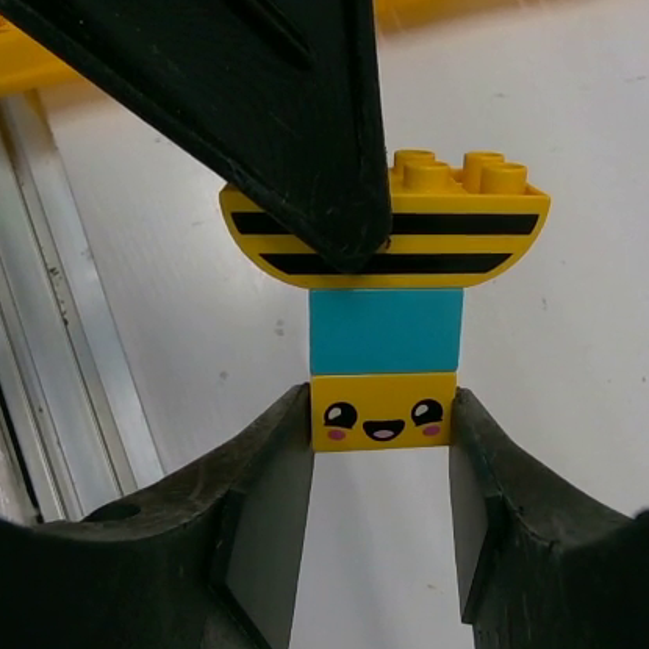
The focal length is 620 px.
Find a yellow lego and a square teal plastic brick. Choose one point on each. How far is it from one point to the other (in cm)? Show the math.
Yellow lego: pixel (399, 410), depth ≈ 13.9 cm
Square teal plastic brick: pixel (368, 332), depth ≈ 13.0 cm
Gap across the image ≈ 1.9 cm
Depth gap = 13.9 − 13.0 = 0.9 cm
Straight-line distance = √(gap across the image² + depth gap²) = √(1.9² + 0.9²) = 2.1 cm
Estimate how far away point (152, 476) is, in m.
0.32
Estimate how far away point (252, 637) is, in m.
0.07
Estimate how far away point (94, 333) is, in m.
0.34
